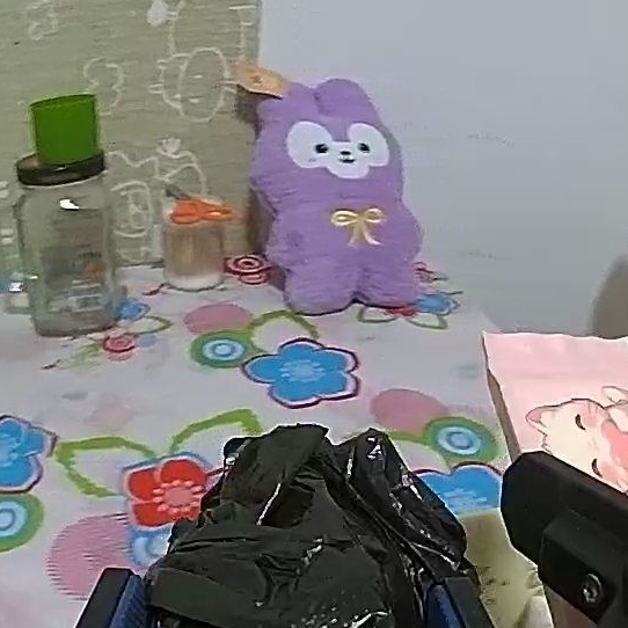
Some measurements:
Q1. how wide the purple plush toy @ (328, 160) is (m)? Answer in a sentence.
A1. The breadth of the purple plush toy @ (328, 160) is about 0.118 metres.

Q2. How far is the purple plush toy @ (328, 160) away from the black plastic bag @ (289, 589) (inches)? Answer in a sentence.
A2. The straight-line distance between the purple plush toy @ (328, 160) and the black plastic bag @ (289, 589) is 20.9 inches.

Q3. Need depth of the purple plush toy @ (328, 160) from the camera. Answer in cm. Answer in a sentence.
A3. The purple plush toy @ (328, 160) lies at roughly 57.4 centimetres from the camera.

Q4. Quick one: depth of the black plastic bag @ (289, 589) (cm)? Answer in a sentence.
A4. The range from the camera to the black plastic bag @ (289, 589) is 9.7 centimetres.

